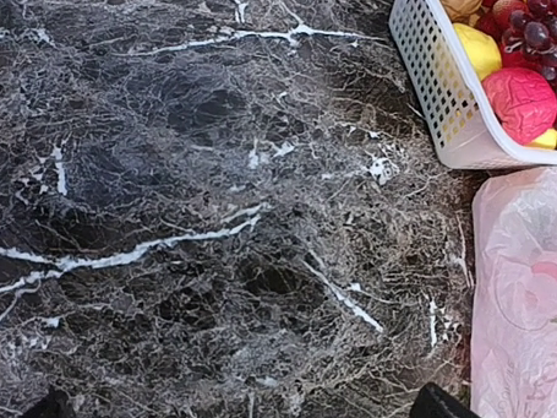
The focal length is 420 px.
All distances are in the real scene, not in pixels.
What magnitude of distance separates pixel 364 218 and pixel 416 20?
211 mm

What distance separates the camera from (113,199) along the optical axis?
0.279 m

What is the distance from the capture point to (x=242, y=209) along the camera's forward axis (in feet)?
1.019

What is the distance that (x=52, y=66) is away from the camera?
0.968ft

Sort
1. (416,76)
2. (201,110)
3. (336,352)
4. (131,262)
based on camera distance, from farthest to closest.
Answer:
(416,76) > (201,110) > (336,352) > (131,262)

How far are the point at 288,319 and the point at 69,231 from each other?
16.5 centimetres

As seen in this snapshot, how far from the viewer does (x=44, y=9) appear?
311 mm

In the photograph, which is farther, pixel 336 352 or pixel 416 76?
pixel 416 76

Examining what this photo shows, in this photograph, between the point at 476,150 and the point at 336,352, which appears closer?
the point at 336,352

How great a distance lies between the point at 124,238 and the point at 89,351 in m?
0.080

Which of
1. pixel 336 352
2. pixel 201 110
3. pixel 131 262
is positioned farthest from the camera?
pixel 201 110

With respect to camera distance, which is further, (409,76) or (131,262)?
(409,76)

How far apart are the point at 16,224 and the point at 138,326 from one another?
11.0cm

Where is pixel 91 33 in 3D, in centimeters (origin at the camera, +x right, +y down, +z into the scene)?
(-16.1, -15.3, 31.8)

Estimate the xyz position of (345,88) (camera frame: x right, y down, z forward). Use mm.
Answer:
(66, -114, 390)

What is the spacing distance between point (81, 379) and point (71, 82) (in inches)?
8.84

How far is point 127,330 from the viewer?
253 millimetres

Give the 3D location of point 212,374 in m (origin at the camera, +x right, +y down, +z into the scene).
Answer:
(-0.042, 0.110, 0.262)

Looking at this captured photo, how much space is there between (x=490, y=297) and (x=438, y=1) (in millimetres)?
256

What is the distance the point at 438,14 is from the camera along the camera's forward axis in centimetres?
31.9

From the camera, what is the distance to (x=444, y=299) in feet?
1.138

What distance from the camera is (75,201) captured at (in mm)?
268

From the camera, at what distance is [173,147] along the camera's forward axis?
0.308 metres
